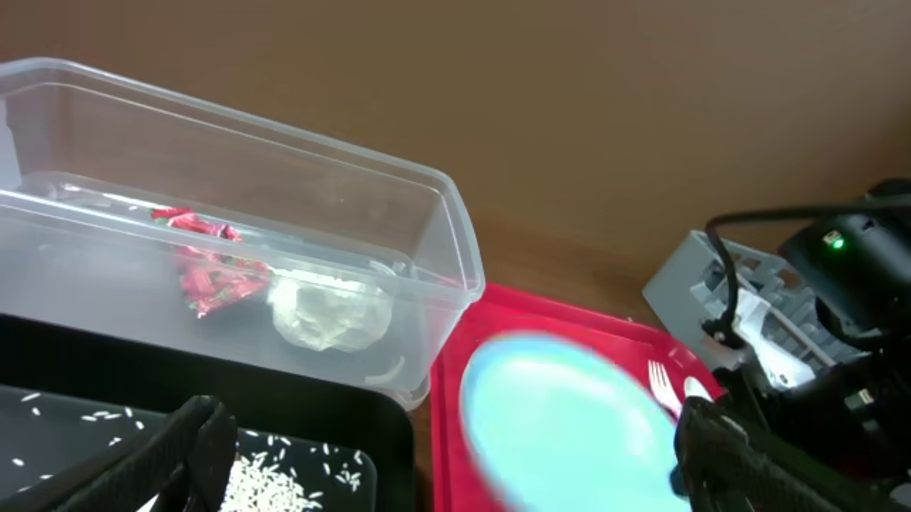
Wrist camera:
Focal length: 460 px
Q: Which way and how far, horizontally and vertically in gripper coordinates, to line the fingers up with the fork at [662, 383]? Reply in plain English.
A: Move 19.4cm to the right and 22.6cm down.
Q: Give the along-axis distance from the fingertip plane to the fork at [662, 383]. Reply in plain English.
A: 26.7cm along the approach axis.
